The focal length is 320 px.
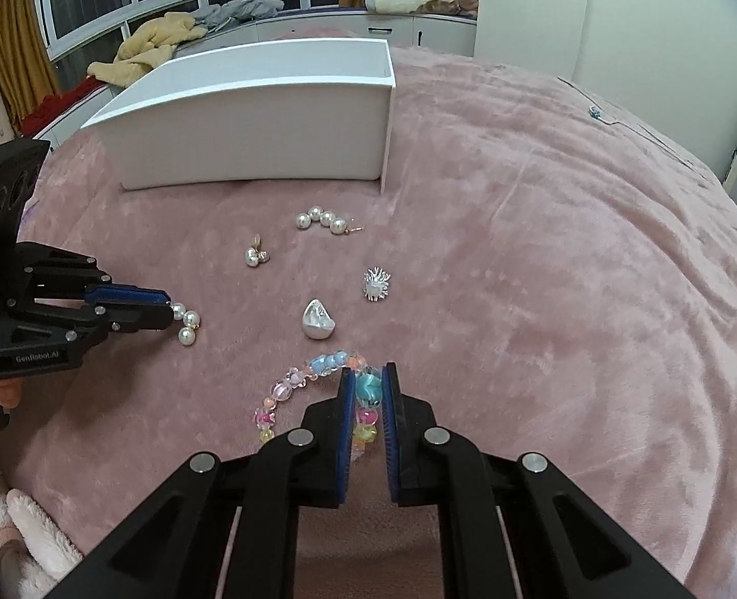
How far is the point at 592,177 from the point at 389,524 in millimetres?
360

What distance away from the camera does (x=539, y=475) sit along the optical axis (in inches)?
2.43

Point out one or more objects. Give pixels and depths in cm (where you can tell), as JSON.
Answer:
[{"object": "curved pearl earring", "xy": [321, 221], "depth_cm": 22.9}, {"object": "silver spiky stud", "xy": [376, 284], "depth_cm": 19.8}, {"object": "small heart pearl earring", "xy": [255, 257], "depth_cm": 21.2}, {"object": "pink blanket", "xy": [551, 287], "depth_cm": 18.9}, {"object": "white open box", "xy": [267, 122], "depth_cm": 20.9}, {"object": "colourful bead bracelet", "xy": [318, 369]}]

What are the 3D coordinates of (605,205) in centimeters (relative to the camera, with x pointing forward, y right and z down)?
(23.5, 23.0, -9.0)

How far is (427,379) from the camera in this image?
0.542 ft

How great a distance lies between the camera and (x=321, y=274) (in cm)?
20.6

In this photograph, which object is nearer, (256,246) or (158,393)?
(158,393)

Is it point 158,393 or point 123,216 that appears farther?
point 123,216

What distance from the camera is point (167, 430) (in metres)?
0.149

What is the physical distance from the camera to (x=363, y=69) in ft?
0.972

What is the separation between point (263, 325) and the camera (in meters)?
0.187

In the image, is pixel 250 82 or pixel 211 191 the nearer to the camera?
pixel 250 82

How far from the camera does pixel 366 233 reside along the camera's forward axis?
22.5 centimetres

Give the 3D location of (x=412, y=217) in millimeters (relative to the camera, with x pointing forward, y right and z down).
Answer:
(233, 34, -62)

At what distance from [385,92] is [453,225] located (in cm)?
11.0

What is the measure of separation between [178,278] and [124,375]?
0.269ft

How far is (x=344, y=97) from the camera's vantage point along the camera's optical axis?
7.58 inches

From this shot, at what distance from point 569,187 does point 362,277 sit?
0.226m
